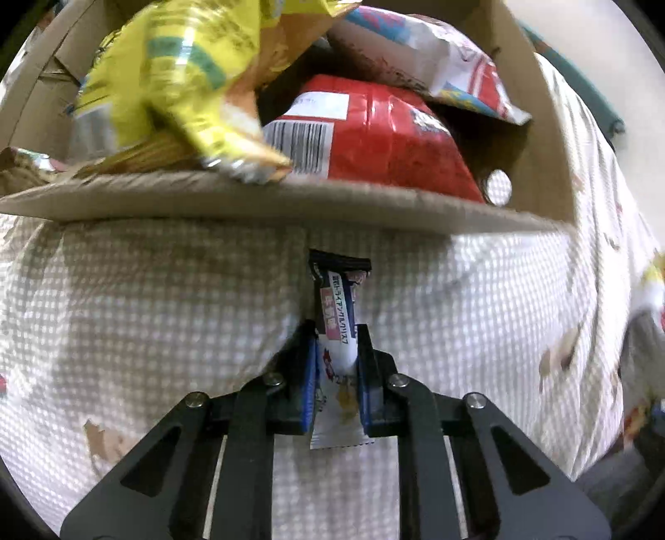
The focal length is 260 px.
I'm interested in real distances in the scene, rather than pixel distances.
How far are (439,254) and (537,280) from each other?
130 millimetres

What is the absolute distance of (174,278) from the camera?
0.393 ft

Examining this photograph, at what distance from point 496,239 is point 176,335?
239mm

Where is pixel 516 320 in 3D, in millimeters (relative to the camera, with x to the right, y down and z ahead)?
(149, 44, 166)

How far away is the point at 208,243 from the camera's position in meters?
0.13

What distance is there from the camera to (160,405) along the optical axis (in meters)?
0.10

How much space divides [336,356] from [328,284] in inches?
1.28

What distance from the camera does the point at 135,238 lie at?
0.391 feet

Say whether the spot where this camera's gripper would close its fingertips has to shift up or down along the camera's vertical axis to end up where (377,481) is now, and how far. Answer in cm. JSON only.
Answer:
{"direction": "down", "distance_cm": 8.5}

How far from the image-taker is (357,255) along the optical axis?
5.86 inches

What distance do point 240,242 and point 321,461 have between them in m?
0.13

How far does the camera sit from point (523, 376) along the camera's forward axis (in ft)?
0.49

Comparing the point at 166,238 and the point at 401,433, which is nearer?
the point at 401,433

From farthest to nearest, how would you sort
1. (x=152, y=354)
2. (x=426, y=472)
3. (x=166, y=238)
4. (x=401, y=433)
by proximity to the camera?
1. (x=166, y=238)
2. (x=152, y=354)
3. (x=401, y=433)
4. (x=426, y=472)

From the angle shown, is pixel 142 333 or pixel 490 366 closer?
pixel 142 333

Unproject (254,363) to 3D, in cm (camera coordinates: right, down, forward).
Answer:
(-4.0, 4.8, 11.8)

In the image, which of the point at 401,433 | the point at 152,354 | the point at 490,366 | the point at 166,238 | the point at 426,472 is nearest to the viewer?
the point at 426,472

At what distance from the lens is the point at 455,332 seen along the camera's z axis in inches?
5.86

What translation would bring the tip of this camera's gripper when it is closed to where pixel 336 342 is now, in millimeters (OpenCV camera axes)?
(1, -3, -27)

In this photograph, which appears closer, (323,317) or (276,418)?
(276,418)

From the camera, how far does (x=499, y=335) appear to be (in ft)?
0.52

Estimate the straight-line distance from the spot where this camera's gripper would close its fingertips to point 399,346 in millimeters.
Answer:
40

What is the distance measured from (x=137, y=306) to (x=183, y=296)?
0.100 feet

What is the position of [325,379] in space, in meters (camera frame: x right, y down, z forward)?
(-0.003, 0.046, 0.098)

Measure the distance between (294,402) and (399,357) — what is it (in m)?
0.08

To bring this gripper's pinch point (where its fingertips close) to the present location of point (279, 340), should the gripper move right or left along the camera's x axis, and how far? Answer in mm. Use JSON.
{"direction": "left", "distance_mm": 27}

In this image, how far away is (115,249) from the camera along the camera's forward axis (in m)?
0.12
